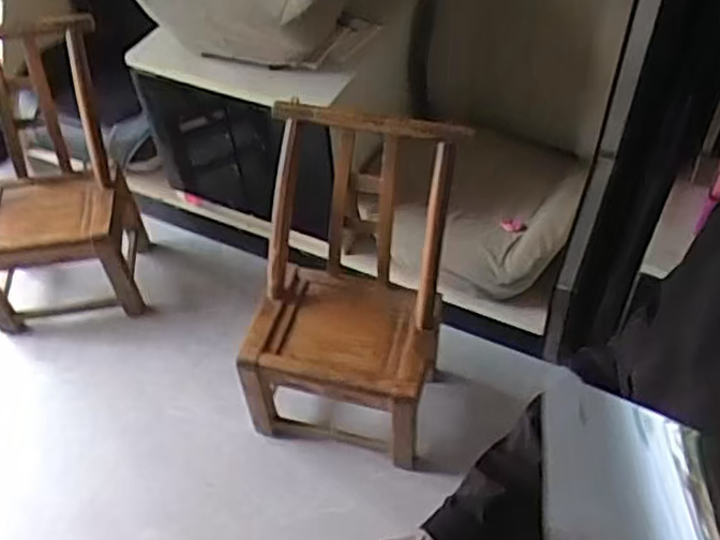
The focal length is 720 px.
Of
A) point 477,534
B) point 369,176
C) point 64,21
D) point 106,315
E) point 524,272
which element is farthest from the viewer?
point 106,315

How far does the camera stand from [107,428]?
1.822m

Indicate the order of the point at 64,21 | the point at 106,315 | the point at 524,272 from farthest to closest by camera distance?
1. the point at 106,315
2. the point at 64,21
3. the point at 524,272

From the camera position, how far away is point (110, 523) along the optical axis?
65.02 inches

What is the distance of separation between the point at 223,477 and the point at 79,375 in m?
0.524

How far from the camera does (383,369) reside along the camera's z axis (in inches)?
58.90

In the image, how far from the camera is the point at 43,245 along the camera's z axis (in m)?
1.867

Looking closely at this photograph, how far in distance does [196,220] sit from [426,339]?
977mm

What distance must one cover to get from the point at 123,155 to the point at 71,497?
97.6 cm

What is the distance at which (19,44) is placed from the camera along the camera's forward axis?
1823mm

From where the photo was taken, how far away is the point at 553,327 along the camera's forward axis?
1.677 meters

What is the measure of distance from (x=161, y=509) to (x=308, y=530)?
34.2 centimetres

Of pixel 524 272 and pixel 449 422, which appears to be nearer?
pixel 524 272

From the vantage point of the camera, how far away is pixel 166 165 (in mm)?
2191

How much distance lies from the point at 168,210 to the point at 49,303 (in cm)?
43.5

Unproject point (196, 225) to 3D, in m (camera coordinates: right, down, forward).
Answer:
(-0.500, -0.136, 2.211)

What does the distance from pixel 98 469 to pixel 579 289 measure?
1.207 m

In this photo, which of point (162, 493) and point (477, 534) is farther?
point (162, 493)

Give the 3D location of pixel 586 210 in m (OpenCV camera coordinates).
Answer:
(0.452, -0.119, 1.442)

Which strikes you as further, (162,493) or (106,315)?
(106,315)

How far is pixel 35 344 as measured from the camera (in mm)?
1963

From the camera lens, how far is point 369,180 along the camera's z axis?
1466 millimetres

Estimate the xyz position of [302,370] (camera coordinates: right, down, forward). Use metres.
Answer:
(-0.121, 0.212, 1.531)
